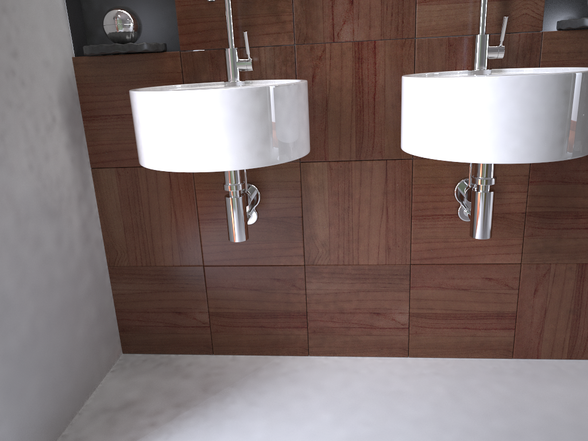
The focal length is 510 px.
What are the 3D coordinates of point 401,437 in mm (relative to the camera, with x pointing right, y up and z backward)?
(268, -545, -1276)

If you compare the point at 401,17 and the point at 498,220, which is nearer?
the point at 401,17

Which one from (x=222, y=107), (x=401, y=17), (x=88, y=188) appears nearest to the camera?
(x=222, y=107)

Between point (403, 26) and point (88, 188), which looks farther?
point (88, 188)

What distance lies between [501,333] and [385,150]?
2.21ft

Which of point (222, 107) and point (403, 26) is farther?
point (403, 26)

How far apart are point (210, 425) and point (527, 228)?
3.39 feet

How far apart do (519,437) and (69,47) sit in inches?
61.7

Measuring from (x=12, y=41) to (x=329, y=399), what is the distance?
3.98 ft

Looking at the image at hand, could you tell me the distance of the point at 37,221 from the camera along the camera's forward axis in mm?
1260

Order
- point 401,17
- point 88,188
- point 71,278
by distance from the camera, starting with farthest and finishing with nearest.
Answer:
point 88,188 > point 71,278 > point 401,17

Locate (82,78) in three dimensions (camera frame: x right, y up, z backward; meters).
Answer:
(-0.60, 0.40, -1.44)

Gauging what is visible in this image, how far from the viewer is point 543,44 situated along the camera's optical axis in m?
1.30

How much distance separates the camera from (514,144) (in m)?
0.98

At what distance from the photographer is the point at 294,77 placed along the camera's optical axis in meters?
1.38

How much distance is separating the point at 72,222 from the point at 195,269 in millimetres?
383

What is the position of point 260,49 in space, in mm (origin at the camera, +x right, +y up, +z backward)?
(-90, 460, -1371)

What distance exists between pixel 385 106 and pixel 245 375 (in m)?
0.90

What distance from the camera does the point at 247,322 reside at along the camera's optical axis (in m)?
1.63

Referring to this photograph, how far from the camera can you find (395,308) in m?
1.56

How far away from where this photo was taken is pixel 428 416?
135 cm

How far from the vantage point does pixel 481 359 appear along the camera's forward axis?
158 centimetres

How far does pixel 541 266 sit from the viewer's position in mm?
1476
